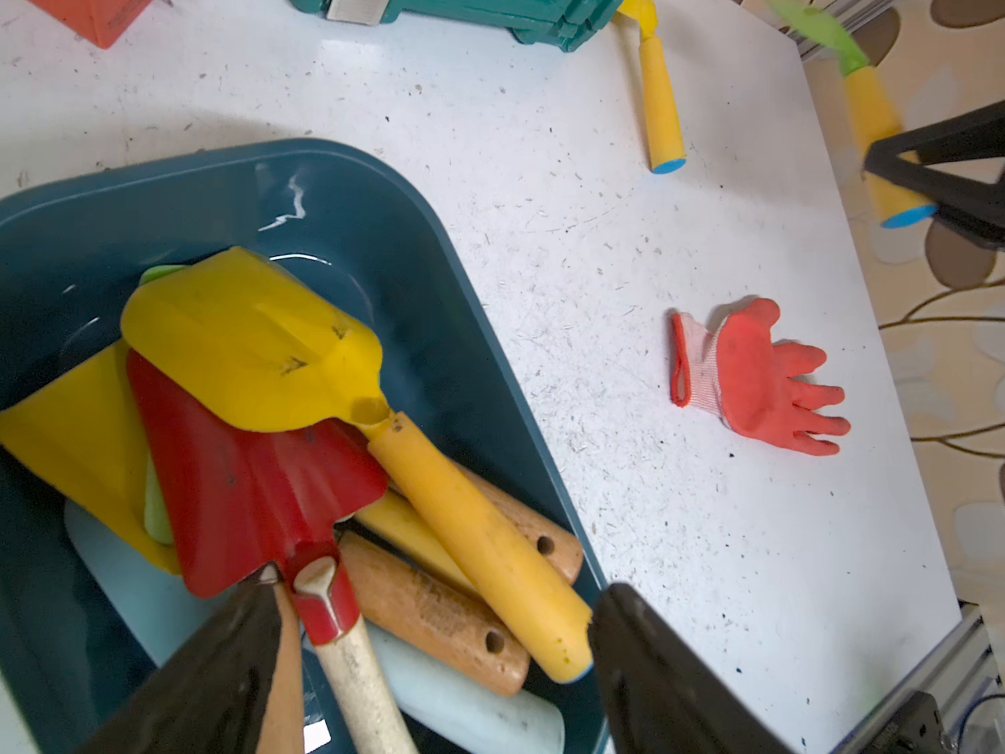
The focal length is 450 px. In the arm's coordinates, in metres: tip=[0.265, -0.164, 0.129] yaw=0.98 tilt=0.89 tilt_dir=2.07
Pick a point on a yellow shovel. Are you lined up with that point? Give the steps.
Yellow shovel: pixel (280, 363)
Where the gripper would land if lowered vertically: (341, 566)
Error right in the picture ≈ -0.026 m
Error up in the picture ≈ 0.062 m
Picture right, in the arm's axes = (cos(yaw), sin(yaw)) = (cos(0.98), sin(0.98)) = (0.557, 0.830)
Picture up, in the arm's axes = (-sin(yaw), cos(yaw)) = (-0.830, 0.557)
Move = error right × picture right + error up × picture up = -0.026 × (0.557, 0.830) + 0.062 × (-0.830, 0.557) = (-0.066, 0.013) m
New position = tip + move = (0.265, -0.164) + (-0.066, 0.013) = (0.199, -0.151) m
Distance to move = √((-0.066)² + 0.013²) = 0.067 m
Lined up (within 0.02 m)? 0.067 ≥ 0.02, so no
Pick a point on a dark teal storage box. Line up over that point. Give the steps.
Dark teal storage box: pixel (8, 305)
Where the gripper would land if lowered vertically: (341, 566)
Error right in the picture ≈ -0.103 m
Error up in the picture ≈ 0.072 m
Picture right, in the arm's axes = (cos(yaw), sin(yaw)) = (cos(0.98), sin(0.98)) = (0.557, 0.830)
Picture up, in the arm's axes = (-sin(yaw), cos(yaw)) = (-0.830, 0.557)
Move = error right × picture right + error up × picture up = -0.103 × (0.557, 0.830) + 0.072 × (-0.830, 0.557) = (-0.117, -0.045) m
New position = tip + move = (0.265, -0.164) + (-0.117, -0.045) = (0.148, -0.209) m
Distance to move = √((-0.117)² + (-0.045)²) = 0.125 m
Lined up to begin with (within 0.02 m)? 0.125 ≥ 0.02, so no
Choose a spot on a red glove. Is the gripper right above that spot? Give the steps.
Red glove: pixel (734, 371)
Where the gripper would land if lowered vertically: (341, 566)
Error right in the picture ≈ 0.332 m
Error up in the picture ≈ 0.110 m
Picture right, in the arm's axes = (cos(yaw), sin(yaw)) = (cos(0.98), sin(0.98)) = (0.557, 0.830)
Picture up, in the arm's axes = (-sin(yaw), cos(yaw)) = (-0.830, 0.557)
Move = error right × picture right + error up × picture up = 0.332 × (0.557, 0.830) + 0.110 × (-0.830, 0.557) = (0.094, 0.337) m
New position = tip + move = (0.265, -0.164) + (0.094, 0.337) = (0.359, 0.173) m
Distance to move = √(0.094² + 0.337²) = 0.350 m
Lined up (within 0.02 m)? 0.350 ≥ 0.02, so no
